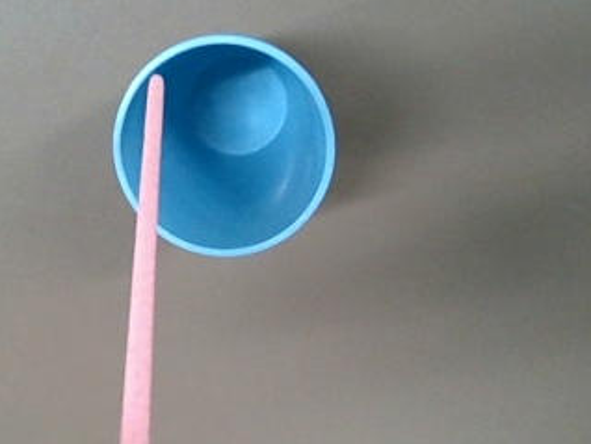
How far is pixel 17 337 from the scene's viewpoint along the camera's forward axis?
39.2cm

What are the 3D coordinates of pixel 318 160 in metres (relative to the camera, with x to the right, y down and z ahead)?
(0.007, -0.022, 0.266)

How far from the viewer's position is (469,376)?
405 mm

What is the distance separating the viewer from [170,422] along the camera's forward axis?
0.411 metres

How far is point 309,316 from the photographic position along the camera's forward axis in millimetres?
392

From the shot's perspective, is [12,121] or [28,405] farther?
[28,405]

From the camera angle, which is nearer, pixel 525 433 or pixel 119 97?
pixel 119 97

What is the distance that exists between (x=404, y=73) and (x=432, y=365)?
0.515 ft

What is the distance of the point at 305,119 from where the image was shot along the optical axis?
0.304 metres

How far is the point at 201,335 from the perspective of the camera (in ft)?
1.293

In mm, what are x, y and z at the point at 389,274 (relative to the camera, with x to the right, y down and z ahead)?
(48, 28, 386)

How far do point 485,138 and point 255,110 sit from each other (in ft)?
0.364

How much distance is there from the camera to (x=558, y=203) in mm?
377

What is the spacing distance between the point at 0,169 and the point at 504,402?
30.1 centimetres

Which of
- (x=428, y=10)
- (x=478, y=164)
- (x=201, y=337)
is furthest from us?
(x=201, y=337)

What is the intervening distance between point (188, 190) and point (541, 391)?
232mm

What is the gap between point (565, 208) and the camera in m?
0.378

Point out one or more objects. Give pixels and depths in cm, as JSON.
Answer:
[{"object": "chopstick", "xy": [138, 320], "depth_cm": 18.4}]
